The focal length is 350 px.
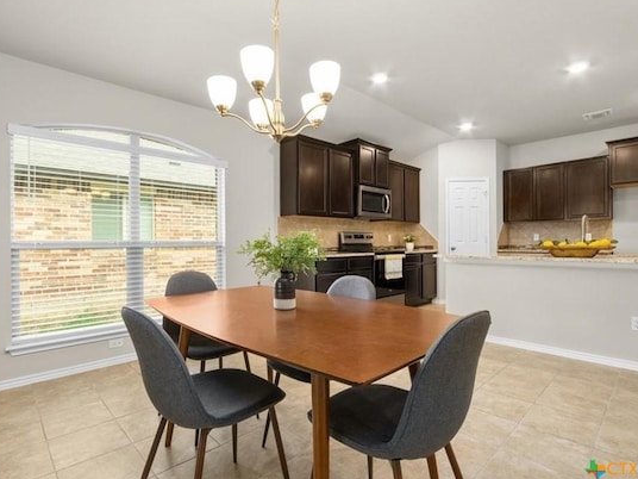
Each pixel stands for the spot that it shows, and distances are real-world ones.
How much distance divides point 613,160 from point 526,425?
4.32 meters

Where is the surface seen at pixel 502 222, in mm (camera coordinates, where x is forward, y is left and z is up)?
(5834, -3026, 284)

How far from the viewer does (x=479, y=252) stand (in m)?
5.67

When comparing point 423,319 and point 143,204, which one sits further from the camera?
point 143,204

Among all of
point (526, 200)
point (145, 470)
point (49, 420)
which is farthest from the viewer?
point (526, 200)

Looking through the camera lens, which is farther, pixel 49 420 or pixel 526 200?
pixel 526 200

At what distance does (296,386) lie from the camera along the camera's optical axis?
2.67 metres

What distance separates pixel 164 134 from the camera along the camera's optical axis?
336 cm

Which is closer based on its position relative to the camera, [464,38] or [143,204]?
[464,38]

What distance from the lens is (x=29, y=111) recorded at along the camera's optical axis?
2634 mm

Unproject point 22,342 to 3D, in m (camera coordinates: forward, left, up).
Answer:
(2.61, 2.32, -0.81)

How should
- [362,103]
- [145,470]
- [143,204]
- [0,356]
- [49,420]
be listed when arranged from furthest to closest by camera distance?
[362,103] > [143,204] > [0,356] > [49,420] > [145,470]

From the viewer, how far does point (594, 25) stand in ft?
8.60

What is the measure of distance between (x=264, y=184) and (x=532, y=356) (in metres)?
3.31

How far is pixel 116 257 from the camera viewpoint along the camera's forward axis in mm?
3139

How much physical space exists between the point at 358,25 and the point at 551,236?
4923 mm

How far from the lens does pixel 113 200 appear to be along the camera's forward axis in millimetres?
3119

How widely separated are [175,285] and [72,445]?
3.36ft

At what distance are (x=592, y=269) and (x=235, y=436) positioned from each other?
3288 mm

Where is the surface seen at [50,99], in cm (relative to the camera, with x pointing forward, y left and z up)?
(273, 218, 113)

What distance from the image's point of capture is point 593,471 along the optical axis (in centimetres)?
172

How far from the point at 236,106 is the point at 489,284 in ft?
11.0

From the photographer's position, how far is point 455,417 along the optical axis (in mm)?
1111
